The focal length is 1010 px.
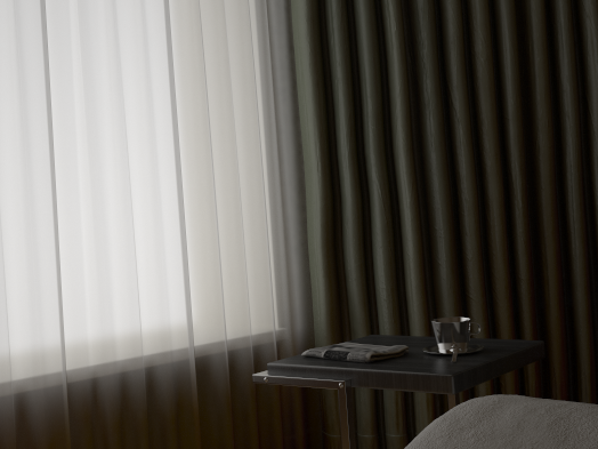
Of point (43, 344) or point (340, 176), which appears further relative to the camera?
point (340, 176)

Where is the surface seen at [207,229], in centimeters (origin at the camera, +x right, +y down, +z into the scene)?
(-29, 1, 321)

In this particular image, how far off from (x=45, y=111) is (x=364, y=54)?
1.16 metres

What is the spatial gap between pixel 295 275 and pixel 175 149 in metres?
0.66

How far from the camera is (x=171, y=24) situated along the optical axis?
10.4ft

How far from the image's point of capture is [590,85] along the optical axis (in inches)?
137

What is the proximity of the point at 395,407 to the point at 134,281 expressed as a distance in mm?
1021

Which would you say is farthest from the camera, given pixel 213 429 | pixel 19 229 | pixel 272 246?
pixel 272 246

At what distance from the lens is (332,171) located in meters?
3.50

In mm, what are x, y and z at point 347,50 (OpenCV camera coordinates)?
(163, -589, 3417)

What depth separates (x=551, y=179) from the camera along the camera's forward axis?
3.49 m

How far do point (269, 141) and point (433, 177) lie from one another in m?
0.56

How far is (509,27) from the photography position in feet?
11.3

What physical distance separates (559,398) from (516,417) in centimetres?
173

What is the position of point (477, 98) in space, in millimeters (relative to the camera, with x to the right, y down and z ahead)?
(602, -427, 3455)

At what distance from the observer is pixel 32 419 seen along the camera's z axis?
9.02 feet

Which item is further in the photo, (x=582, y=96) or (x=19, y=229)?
(x=582, y=96)

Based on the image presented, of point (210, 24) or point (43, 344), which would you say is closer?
point (43, 344)

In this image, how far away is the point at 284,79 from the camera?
348 cm

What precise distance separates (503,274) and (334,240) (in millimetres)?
574

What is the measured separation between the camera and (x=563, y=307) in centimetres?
353

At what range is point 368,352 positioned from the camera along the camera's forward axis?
246cm

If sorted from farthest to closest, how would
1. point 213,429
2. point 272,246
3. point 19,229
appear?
point 272,246 → point 213,429 → point 19,229
